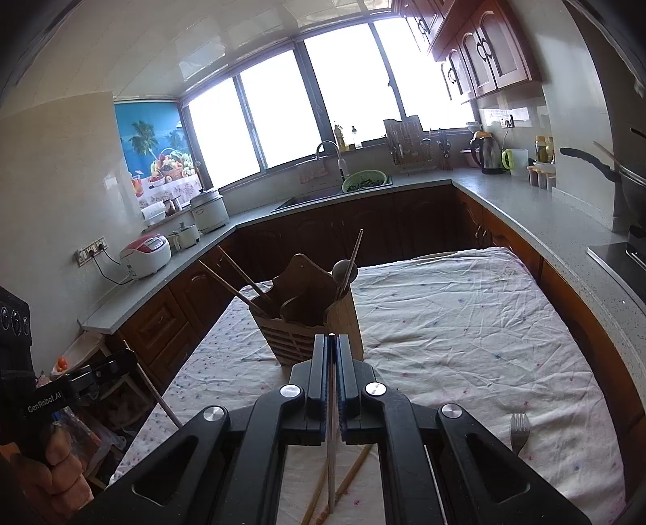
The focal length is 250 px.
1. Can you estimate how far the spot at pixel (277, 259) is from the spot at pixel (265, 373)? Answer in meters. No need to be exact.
1.3 metres
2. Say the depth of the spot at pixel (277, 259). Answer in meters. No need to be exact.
1.7 metres
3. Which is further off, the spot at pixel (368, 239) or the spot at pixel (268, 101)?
the spot at pixel (268, 101)
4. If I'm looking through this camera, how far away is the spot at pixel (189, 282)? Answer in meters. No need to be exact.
1.2 metres
